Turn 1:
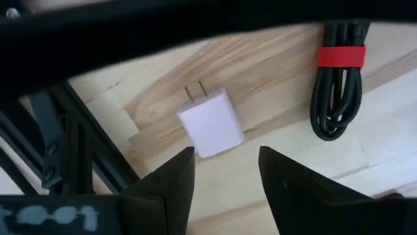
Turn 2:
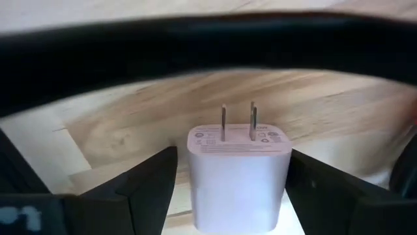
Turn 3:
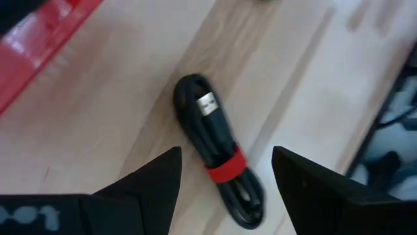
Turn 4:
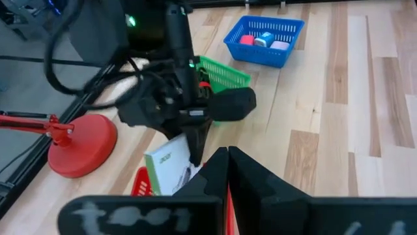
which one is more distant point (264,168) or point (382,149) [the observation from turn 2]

point (382,149)

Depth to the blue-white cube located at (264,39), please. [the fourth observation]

approx. 49.9 cm

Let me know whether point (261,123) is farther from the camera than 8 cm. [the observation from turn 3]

yes

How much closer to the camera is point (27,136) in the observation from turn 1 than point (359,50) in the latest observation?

26.9 cm

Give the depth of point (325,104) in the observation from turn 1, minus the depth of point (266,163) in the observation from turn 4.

-19.7 cm

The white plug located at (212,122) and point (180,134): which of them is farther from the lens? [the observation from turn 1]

point (180,134)

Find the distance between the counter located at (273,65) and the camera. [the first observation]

approx. 17.3 cm

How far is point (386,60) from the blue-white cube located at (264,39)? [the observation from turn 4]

approx. 25.4 cm

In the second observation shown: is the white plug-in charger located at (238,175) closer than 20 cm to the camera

yes

